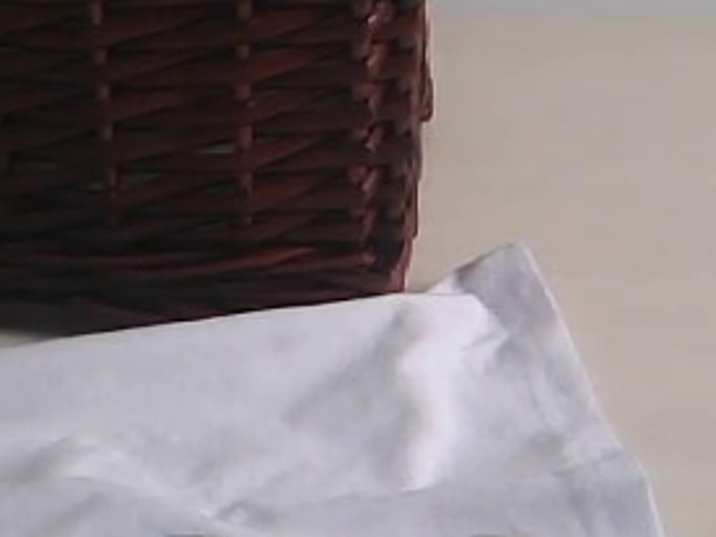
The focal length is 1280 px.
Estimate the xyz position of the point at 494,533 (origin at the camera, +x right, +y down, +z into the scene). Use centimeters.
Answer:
(3.9, 7.6, 36.7)

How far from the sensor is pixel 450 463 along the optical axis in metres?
0.392

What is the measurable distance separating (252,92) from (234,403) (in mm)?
100

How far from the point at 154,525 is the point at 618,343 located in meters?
0.182

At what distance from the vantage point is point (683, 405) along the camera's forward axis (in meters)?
0.426

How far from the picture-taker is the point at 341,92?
0.401m

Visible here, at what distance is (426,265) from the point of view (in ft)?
1.628

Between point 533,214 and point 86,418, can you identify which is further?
point 533,214

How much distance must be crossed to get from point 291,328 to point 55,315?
9.1cm

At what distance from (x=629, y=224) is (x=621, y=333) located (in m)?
0.077

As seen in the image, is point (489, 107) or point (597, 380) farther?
point (489, 107)

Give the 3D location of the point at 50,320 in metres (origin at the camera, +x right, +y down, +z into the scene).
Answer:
(-0.112, 0.019, 0.462)

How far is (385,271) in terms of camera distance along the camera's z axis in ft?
1.464

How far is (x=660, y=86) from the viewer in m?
0.627

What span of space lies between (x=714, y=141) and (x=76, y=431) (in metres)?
0.326

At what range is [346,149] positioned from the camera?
41.4 cm

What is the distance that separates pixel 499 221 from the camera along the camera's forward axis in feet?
1.715

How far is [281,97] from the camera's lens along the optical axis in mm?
401

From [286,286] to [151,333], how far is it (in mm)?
50

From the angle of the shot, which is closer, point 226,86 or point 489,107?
point 226,86

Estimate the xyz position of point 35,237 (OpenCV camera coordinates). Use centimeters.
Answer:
(-11.3, -1.1, 44.4)
